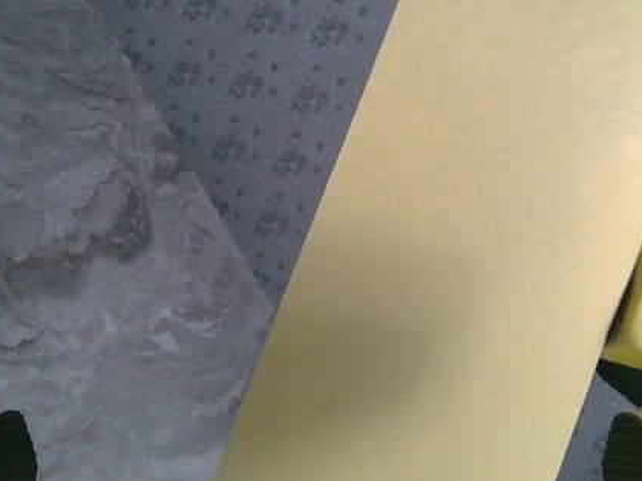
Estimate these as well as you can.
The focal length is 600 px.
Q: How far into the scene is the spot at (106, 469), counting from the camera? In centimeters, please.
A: Estimated at 43.6 centimeters.
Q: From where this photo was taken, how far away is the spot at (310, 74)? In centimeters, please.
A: It's roughly 74.2 centimeters from the lens.
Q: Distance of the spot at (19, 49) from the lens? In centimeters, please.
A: Its depth is about 55.6 centimeters.
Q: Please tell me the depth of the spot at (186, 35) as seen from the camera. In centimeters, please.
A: The camera is 76.3 centimeters from the spot at (186, 35).
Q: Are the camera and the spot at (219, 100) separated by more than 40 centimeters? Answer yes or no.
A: Yes.
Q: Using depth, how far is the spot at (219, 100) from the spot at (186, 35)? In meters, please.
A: Around 0.093 meters, point to point.
